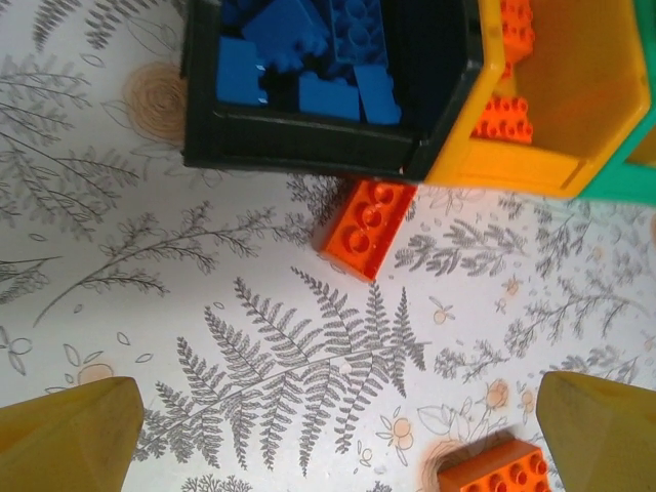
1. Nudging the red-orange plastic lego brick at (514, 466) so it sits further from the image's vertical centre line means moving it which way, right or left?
right
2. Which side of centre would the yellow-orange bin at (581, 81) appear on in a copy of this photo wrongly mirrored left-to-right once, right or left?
left
